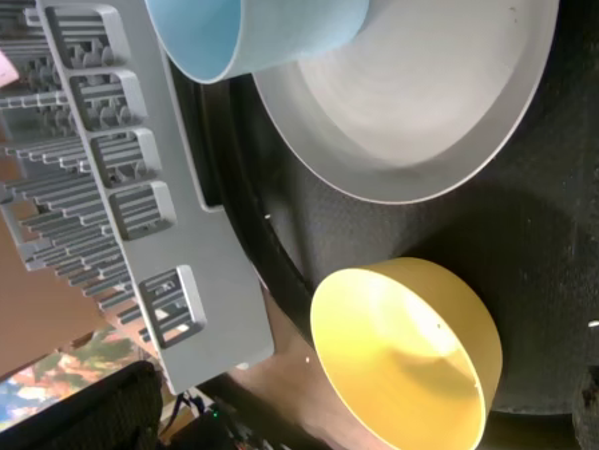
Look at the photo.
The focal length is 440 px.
**Question:** If the light-blue cup at column 252, row 35 were pushed farther away from the gripper in the camera view, which side of the gripper would it end up on, right or left?
**Answer:** Left.

**Question:** Would a sideways shift to the camera's left take the gripper away from or toward the light-blue cup at column 252, row 35?
**Answer:** Toward.

**Question:** To tow the plate at column 397, row 111 further from the centre of the photo, which side of it should the rope be tied to, right or left?
**Answer:** Right.

